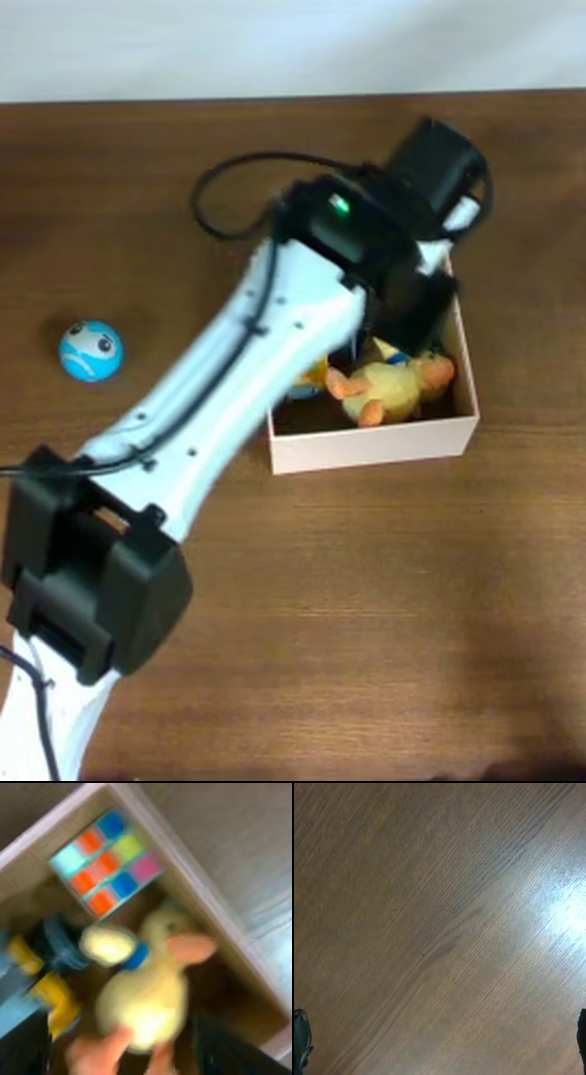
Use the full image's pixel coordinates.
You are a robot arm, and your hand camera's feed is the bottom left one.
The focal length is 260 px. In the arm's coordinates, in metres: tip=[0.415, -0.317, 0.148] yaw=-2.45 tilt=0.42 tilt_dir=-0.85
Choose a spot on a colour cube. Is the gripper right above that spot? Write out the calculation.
Colour cube: at (105, 860)
Going straight down, the gripper lands at: (124, 970)
Gap right in the image ~ -0.014 m
Gap up in the image ~ 0.078 m
Image right, in the arm's axes = (cos(yaw), sin(yaw)) = (cos(-2.45), sin(-2.45)) = (-0.770, -0.638)
Image up, in the arm's axes = (-sin(yaw), cos(yaw)) = (0.638, -0.770)
Move = gap right * image right + gap up * image up = -0.014 * (-0.770, -0.638) + 0.078 * (0.638, -0.770) = (0.061, -0.051) m
New position = tip + move = (0.415, -0.317) + (0.061, -0.051) = (0.476, -0.368) m
Distance to move = sqrt(0.061**2 + (-0.051)**2) = 0.080 m
Lined up (within 0.02 m)? 0.080 >= 0.02, so no
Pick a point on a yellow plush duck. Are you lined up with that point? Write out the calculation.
Yellow plush duck: at (146, 985)
Going straight down, the gripper lands at: (124, 970)
Gap right in the image ~ 0.015 m
Gap up in the image ~ -0.009 m
Image right, in the arm's axes = (cos(yaw), sin(yaw)) = (cos(-2.45), sin(-2.45)) = (-0.770, -0.638)
Image up, in the arm's axes = (-sin(yaw), cos(yaw)) = (0.638, -0.770)
Move = gap right * image right + gap up * image up = 0.015 * (-0.770, -0.638) + (-0.009) * (0.638, -0.770) = (-0.017, -0.003) m
New position = tip + move = (0.415, -0.317) + (-0.017, -0.003) = (0.398, -0.320) m
Distance to move = sqrt((-0.017)**2 + (-0.003)**2) = 0.017 m
Lined up (within 0.02 m)? 0.017 < 0.02, so yes
